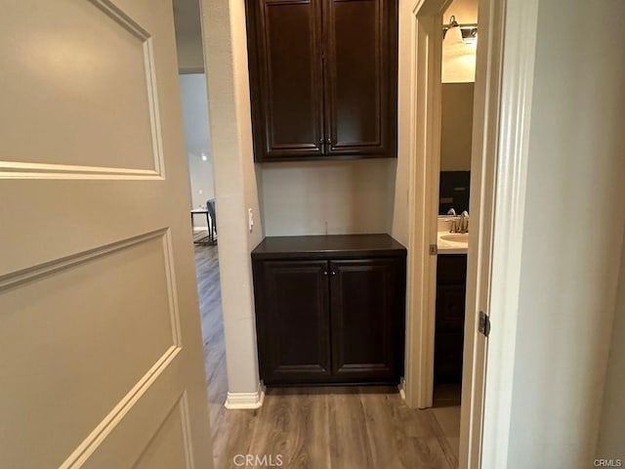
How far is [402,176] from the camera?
6.70 feet

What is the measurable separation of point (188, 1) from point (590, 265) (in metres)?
3.06

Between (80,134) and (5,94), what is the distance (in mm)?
122

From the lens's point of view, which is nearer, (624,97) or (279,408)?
(624,97)

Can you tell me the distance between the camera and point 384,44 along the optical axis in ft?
6.73

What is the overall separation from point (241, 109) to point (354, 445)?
1.93 metres

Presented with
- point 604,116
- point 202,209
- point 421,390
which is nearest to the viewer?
point 604,116

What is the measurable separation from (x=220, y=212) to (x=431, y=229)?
1.19 meters

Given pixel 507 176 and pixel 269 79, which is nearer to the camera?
pixel 507 176

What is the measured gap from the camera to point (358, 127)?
2.16 m

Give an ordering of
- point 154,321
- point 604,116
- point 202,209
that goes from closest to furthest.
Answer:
point 154,321, point 604,116, point 202,209

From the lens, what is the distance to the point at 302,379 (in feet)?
7.15

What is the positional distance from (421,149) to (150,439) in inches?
65.6

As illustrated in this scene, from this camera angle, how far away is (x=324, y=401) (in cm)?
211

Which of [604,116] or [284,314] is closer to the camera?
[604,116]

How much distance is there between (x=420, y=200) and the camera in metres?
1.80

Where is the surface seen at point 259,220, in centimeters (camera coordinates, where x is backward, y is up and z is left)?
(-237, 10, 38)

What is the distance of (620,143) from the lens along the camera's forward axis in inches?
34.1

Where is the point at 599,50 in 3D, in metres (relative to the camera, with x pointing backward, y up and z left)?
(-0.84, 0.47, -0.72)

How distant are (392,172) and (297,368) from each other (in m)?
1.47

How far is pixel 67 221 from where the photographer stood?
48 centimetres

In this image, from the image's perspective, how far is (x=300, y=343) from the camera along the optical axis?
2.15m

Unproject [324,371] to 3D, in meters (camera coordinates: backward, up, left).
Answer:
(-2.17, -0.89, -0.08)
